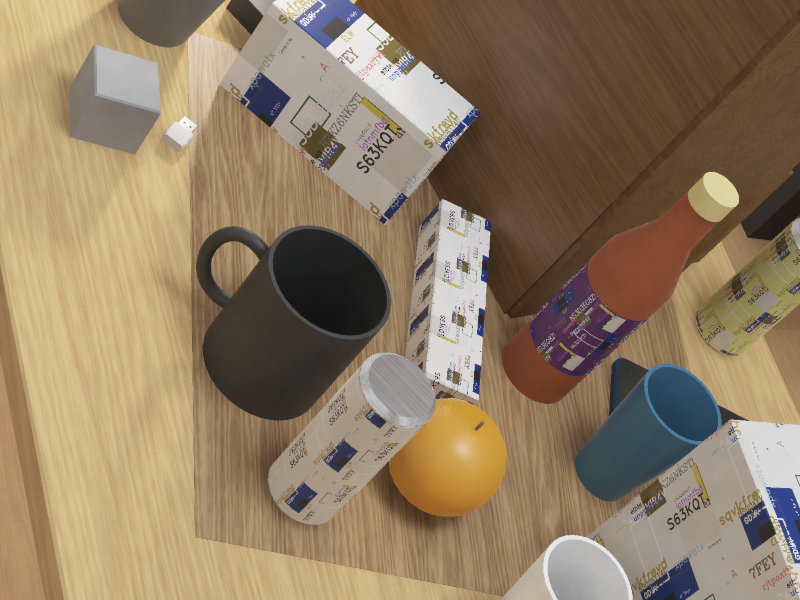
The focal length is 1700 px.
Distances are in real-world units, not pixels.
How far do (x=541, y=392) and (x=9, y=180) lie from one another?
0.419 metres

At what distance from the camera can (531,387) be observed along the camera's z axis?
4.177 ft

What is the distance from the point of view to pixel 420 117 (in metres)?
1.255

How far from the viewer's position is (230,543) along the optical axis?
1.066 metres

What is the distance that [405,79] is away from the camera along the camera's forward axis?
1.272 meters

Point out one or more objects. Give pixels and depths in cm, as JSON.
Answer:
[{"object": "plug", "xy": [179, 134], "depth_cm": 124.1}]

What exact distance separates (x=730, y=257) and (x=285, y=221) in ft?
6.622

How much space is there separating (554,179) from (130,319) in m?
0.339

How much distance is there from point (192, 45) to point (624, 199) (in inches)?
14.13

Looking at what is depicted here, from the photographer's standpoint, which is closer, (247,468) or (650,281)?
(247,468)

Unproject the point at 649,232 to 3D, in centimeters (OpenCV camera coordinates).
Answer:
(17.3, -4.7, 117.9)

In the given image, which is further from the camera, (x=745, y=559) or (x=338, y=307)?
(x=338, y=307)

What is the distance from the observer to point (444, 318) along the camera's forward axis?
1.229m

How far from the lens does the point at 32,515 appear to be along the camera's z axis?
1.034 metres

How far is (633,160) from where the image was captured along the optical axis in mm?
1204

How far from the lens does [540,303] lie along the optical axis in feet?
4.343

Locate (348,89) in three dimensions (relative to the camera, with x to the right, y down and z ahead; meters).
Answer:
(-0.038, -0.156, 1.256)

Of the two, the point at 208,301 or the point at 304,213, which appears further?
the point at 304,213
